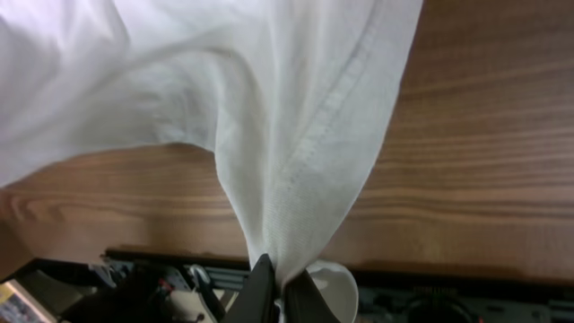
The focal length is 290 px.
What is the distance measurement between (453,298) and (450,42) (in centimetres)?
26.1

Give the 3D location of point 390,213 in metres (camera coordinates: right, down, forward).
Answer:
(0.117, 0.057, 0.318)

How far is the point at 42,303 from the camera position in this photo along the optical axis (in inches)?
56.40

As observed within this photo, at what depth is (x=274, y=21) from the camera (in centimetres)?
24.6

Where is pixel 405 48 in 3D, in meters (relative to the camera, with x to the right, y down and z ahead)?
(0.097, -0.089, 0.231)

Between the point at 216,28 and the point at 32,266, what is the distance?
973mm

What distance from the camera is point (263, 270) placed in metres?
0.078

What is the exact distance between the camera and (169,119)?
0.356m

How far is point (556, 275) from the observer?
287 millimetres

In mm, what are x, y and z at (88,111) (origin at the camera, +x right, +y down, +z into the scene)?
(-268, -67, 394)

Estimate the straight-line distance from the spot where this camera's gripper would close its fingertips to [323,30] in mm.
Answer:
187

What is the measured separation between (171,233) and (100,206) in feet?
0.538

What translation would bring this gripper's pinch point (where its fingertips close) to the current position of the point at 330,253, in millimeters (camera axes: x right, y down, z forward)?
(61, 88, 290)

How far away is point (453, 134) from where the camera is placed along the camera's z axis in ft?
0.830

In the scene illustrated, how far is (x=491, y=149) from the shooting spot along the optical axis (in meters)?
0.248

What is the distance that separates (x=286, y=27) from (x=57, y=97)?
0.355 meters

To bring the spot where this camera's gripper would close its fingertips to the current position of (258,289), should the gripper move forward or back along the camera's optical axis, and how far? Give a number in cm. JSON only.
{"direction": "back", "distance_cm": 2.7}

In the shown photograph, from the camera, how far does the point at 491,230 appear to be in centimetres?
28.6

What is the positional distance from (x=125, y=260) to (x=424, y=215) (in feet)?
1.854

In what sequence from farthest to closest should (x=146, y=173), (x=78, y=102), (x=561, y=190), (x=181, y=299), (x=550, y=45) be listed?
(x=181, y=299)
(x=146, y=173)
(x=78, y=102)
(x=561, y=190)
(x=550, y=45)

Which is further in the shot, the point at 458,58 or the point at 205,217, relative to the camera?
the point at 205,217

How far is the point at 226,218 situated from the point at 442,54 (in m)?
0.334

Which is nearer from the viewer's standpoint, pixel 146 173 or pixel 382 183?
pixel 382 183

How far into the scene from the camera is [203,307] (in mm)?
519

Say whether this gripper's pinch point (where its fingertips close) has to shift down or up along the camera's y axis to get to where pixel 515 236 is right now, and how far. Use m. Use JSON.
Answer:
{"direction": "down", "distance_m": 0.039}

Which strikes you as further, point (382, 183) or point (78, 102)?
point (78, 102)

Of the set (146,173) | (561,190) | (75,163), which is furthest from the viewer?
(75,163)
